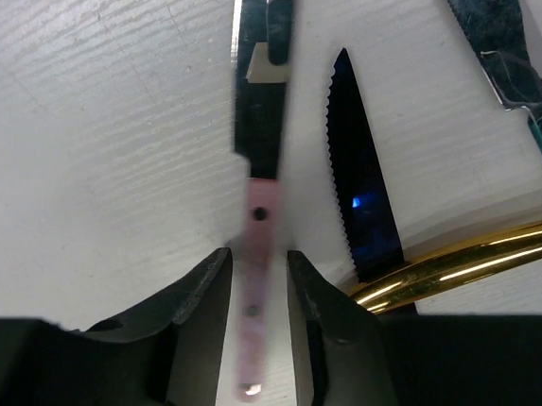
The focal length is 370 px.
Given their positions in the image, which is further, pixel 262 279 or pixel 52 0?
pixel 262 279

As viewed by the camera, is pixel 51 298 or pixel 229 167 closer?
pixel 229 167

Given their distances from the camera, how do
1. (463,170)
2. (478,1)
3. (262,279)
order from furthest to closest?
(262,279) → (463,170) → (478,1)

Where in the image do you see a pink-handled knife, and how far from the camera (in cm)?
(260, 210), 13.8 cm

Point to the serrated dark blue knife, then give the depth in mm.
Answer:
(361,191), 132 mm

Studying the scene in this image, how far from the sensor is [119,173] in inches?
5.31

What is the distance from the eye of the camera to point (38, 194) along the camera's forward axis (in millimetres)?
140

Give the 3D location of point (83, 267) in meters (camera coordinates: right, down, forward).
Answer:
(-0.079, 0.027, 0.154)

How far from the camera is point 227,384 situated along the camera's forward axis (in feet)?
0.590

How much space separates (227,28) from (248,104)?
23mm

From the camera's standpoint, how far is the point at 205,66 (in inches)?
4.65

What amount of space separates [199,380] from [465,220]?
0.357ft

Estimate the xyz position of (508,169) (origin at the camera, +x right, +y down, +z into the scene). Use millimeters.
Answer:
(83, -12, 127)

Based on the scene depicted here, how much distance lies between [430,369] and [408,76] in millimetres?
106

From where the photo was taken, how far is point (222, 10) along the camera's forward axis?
0.111m

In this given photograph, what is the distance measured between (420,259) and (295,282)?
0.193 ft

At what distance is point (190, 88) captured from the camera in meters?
0.121

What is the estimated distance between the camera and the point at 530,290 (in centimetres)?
14.8

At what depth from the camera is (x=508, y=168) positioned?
127 millimetres
